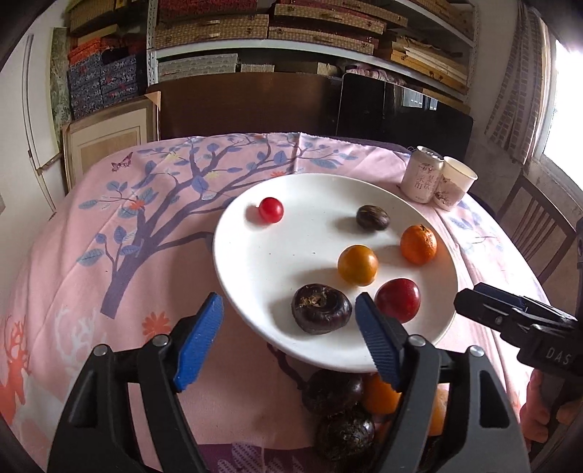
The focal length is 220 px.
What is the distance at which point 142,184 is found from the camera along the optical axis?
12.40 inches

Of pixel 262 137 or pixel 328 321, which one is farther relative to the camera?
pixel 262 137

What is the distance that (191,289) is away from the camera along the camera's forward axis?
0.192 meters

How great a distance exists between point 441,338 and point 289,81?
3.596 feet

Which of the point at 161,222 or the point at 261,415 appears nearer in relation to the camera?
the point at 261,415

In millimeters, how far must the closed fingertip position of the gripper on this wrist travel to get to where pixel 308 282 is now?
78

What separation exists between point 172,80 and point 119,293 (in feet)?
3.466

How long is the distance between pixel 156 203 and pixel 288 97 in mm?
900

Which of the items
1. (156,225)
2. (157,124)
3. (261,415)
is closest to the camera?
(261,415)

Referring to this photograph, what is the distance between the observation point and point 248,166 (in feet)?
1.223

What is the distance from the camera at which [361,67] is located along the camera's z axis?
0.891 meters

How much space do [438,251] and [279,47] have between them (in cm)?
106.9

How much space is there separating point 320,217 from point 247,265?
4.62 inches

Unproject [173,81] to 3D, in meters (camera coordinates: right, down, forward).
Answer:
(-0.540, -0.745, 0.753)

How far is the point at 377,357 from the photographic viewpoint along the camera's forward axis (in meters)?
0.080

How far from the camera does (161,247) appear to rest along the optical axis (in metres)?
0.224

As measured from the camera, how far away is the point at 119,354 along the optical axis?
0.063 meters

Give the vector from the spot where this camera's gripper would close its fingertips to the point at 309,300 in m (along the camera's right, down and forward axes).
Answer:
(0.017, 0.012, 0.037)

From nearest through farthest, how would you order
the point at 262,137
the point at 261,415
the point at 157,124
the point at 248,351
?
the point at 261,415, the point at 248,351, the point at 262,137, the point at 157,124

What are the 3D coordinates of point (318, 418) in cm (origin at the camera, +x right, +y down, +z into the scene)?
(2.2, 12.9, 12.3)

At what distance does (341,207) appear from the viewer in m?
0.293

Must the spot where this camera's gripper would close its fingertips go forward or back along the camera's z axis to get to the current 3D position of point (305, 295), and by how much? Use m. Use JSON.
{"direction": "forward", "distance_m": 0.040}

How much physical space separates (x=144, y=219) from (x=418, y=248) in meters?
0.337

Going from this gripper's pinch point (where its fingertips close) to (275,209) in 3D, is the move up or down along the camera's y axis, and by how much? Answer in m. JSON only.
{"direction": "up", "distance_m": 0.068}

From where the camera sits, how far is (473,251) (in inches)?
10.25

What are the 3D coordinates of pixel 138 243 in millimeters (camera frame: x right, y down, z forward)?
(-178, 5, 225)

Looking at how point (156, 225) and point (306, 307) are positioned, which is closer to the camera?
point (306, 307)
